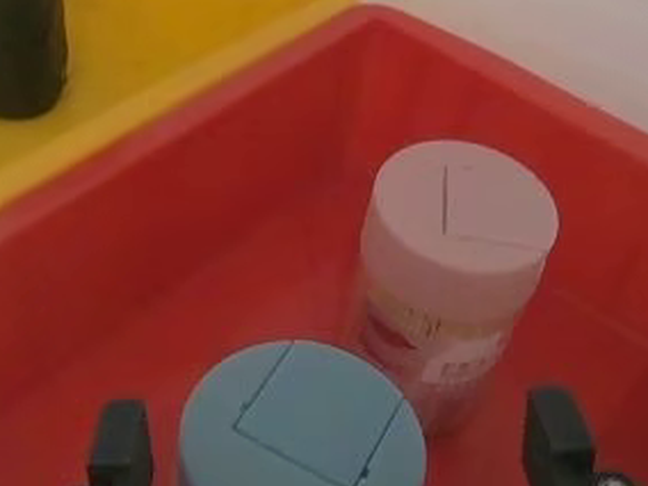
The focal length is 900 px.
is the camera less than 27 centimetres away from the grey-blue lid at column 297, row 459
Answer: Yes
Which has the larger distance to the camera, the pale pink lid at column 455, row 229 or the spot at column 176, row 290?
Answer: spot at column 176, row 290
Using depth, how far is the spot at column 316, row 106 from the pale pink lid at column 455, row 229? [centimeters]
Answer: 11.4
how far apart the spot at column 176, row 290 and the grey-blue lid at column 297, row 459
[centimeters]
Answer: 14.7
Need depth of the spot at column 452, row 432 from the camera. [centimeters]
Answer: 29.1
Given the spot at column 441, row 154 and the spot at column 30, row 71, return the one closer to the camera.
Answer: spot at column 441, row 154
